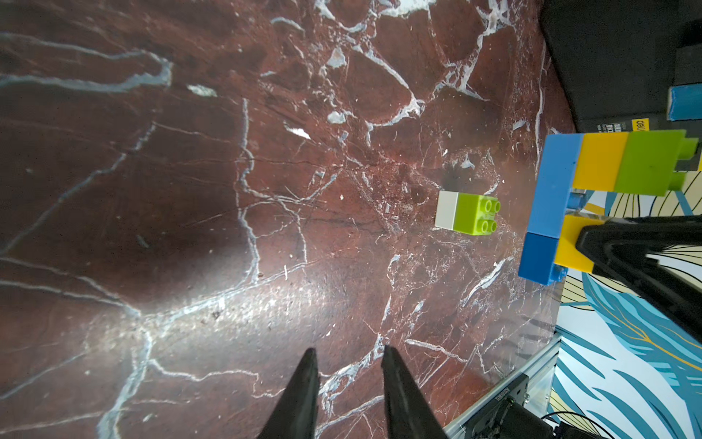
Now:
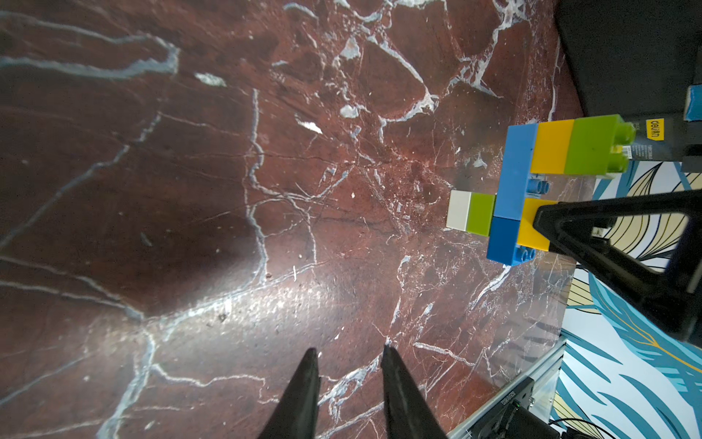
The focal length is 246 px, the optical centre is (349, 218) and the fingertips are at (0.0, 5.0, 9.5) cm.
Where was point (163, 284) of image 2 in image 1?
[160, 283]
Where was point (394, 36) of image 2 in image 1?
[379, 45]
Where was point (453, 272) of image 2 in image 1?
[443, 270]
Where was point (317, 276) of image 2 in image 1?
[308, 275]
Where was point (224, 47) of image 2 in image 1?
[215, 60]
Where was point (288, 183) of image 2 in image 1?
[278, 186]
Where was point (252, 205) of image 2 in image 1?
[243, 208]
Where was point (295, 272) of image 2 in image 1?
[286, 271]
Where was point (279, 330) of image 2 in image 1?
[272, 327]
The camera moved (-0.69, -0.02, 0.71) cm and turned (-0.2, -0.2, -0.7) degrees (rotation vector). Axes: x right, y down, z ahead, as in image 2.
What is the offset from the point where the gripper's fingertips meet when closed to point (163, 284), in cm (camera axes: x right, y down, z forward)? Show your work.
In image 1: (160, 283)
Lens distortion: small
Without the rotation = (160, 283) rotated by (0.2, 0.2, 0.7) degrees = (161, 280)
Shift in y = 280 - 284 = -4 px, too small to triangulate
Estimated depth: about 11.0 cm
Right of the camera: about -8.3 cm
Down from the camera: about 2.7 cm
Offset = (right, down, depth) - fingertips = (-8.3, 2.7, 11.0) - (0.0, 5.0, 9.5) = (-8.3, -2.3, 1.5) cm
Between the fingers? no
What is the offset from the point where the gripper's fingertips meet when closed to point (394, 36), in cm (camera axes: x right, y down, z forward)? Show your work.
In image 1: (379, 45)
Lens distortion: small
Without the rotation = (379, 45) rotated by (0.2, 0.2, 0.7) degrees = (382, 44)
Shift in x = 382 - 394 = -12 px
Pixels from centre = 382 - 349 = 33 px
Depth = (focal length * move right - pixels from centre * move ahead) / shift = (246 * (-0.69) - 33 * 0.71) / (-12) = (-169.74 - 23.43) / (-12) = -193.17 / (-12) = 16.1 cm
Right of the camera: about 2.9 cm
Down from the camera: about -11.2 cm
Offset = (right, down, depth) - fingertips = (2.9, -11.2, 16.1) - (0.0, 5.0, 9.5) = (2.9, -16.2, 6.6) cm
Between the fingers? no
